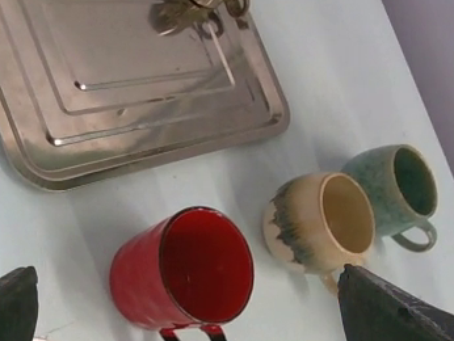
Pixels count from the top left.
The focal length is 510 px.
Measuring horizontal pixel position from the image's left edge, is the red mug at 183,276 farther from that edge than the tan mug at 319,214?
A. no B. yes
A. no
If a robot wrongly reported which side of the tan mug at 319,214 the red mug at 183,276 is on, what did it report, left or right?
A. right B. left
A. right
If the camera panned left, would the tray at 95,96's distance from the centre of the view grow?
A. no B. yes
A. no
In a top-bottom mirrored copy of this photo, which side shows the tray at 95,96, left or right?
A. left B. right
A. left
